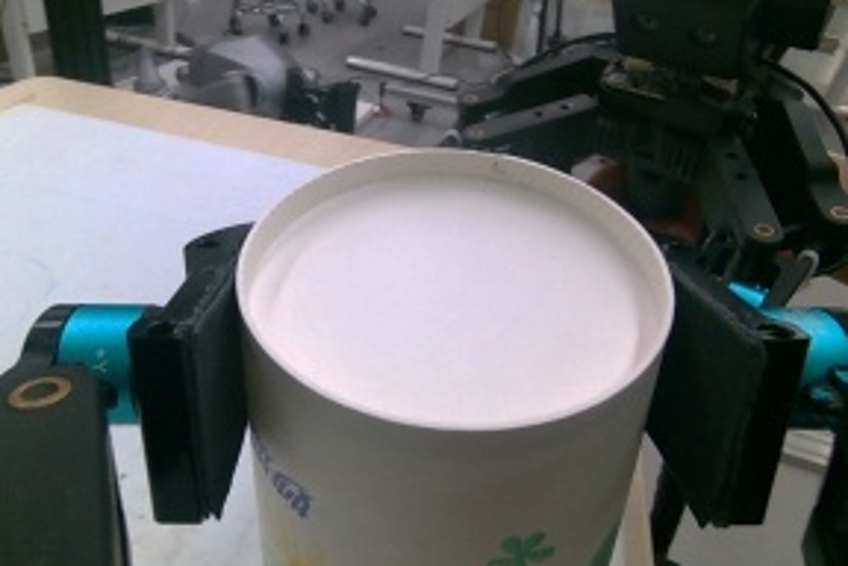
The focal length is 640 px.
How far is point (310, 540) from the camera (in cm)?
8.7
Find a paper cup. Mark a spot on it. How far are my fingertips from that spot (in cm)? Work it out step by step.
Where the fingertips would meet: pixel (434, 307), depth ≈ 11.4 cm
Paper cup: pixel (454, 293), depth ≈ 8.9 cm
Ahead = object depth - fingertip depth = 8.9 - 11.4 = -2.5 cm
Right of the fingertips ≈ 0.1 cm
Down from the fingertips ≈ -0.3 cm
Distance = √(ahead² + right² + down²) = √((-2.5)² + 0.1² + (-0.3)²) = 2.5 cm
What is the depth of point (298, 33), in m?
3.172
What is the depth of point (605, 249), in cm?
9.6
